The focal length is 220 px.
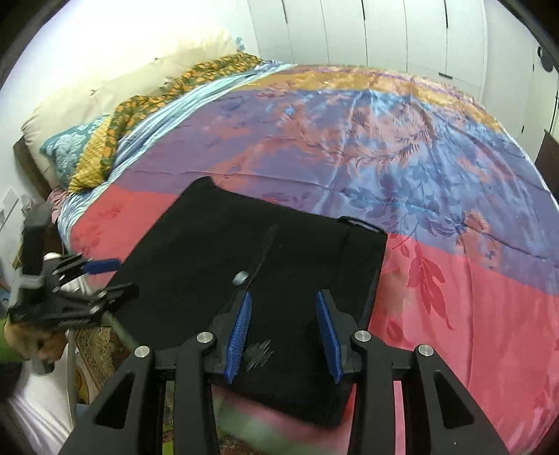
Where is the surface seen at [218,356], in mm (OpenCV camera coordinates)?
(-23, 42, 67)

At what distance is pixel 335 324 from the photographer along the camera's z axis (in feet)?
0.270

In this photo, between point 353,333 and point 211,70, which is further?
point 211,70

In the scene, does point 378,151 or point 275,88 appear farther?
point 275,88

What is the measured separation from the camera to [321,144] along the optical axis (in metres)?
0.398

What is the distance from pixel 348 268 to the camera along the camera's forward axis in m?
0.164

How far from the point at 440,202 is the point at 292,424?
1.096 ft

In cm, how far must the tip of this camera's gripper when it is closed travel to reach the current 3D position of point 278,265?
5.6

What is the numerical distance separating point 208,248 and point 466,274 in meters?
0.301

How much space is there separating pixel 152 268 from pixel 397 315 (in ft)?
0.891

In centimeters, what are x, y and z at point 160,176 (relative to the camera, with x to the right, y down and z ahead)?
(-29.2, -15.3, 44.0)

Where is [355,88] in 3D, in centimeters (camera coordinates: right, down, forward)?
(27.8, -57.7, 63.4)

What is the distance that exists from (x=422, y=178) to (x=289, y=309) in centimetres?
30.8

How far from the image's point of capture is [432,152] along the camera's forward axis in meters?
0.331

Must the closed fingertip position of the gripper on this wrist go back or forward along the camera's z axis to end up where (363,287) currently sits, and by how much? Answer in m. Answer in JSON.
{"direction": "forward", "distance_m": 0.022}

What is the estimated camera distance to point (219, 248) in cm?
21.4

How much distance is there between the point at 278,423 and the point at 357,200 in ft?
0.926

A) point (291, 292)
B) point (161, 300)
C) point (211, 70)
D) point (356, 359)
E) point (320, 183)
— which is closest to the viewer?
point (356, 359)

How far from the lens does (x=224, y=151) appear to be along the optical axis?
1.472 ft

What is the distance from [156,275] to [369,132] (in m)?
0.473

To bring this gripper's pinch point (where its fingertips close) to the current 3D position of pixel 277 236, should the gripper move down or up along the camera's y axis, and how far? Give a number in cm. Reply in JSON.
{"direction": "up", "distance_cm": 4.0}

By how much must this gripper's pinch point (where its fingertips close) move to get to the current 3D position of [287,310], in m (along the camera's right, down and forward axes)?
(0.003, 0.015, 0.025)

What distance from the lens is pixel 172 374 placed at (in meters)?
0.060

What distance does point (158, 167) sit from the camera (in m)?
0.474

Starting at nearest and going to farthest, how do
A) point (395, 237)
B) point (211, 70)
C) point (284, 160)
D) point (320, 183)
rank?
point (395, 237) < point (320, 183) < point (284, 160) < point (211, 70)

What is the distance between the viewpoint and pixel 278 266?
0.596ft
